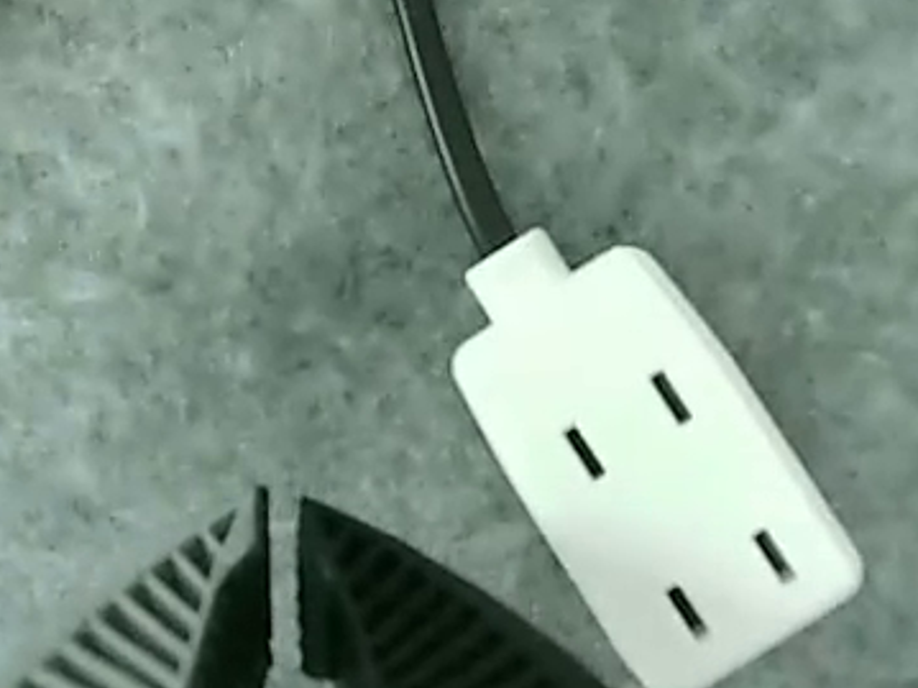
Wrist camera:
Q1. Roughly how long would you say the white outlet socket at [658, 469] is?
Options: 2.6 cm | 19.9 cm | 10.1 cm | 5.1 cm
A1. 5.1 cm

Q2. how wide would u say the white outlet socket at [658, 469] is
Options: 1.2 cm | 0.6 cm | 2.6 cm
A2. 2.6 cm

